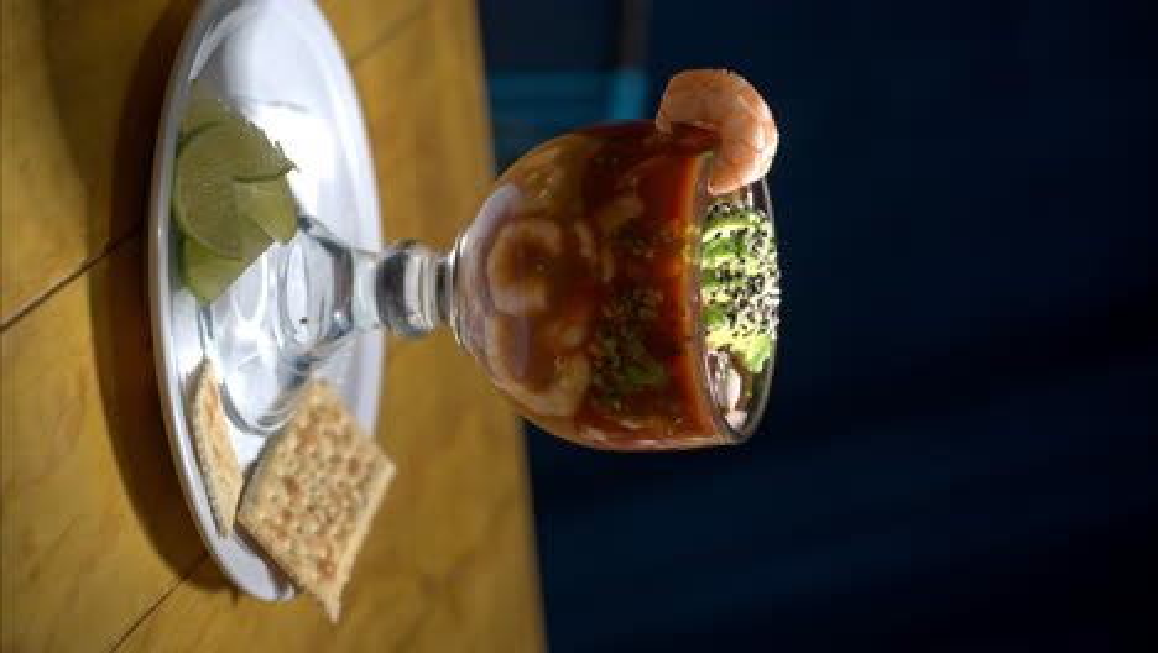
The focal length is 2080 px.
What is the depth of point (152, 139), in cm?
58.7
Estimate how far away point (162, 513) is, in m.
0.600
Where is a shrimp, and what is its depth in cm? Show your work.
Location: (723, 119)
Endpoints: (681, 72), (765, 174)
Size in the image = √((765 - 681)² + (174 - 72)²) = 132 px
Real size ≈ 3.9 cm
Depth = focal length · real size / size in the image = 2080 · 3.9 / 132 = 61.5 cm
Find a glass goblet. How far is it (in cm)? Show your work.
Location: (540, 300)
Endpoints: (204, 320), (778, 280)
Size in the image = √((778 - 204)² + (320 - 280)²) = 575 px
Real size ≈ 17.0 cm
Depth = focal length · real size / size in the image = 2080 · 17.0 / 575 = 61.5 cm
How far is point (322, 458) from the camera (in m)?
0.693
